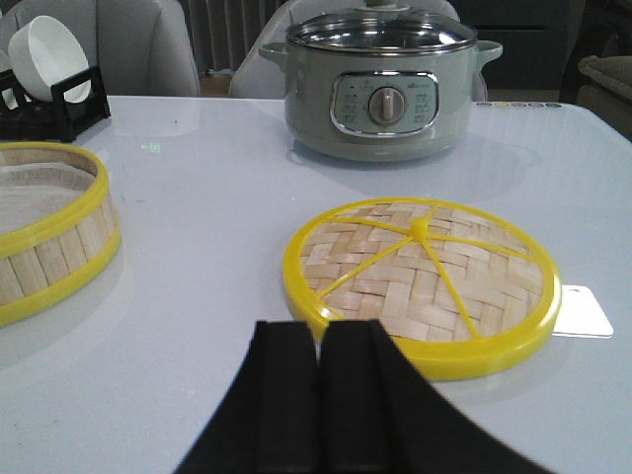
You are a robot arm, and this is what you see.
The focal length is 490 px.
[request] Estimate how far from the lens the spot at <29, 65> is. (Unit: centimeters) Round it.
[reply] 64 cm
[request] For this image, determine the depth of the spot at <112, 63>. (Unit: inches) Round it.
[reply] 39 in
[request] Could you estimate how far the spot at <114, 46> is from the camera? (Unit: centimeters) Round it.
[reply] 98 cm
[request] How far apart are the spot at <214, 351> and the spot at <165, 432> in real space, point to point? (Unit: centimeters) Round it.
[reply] 7 cm
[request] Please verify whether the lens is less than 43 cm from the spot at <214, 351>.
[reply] Yep
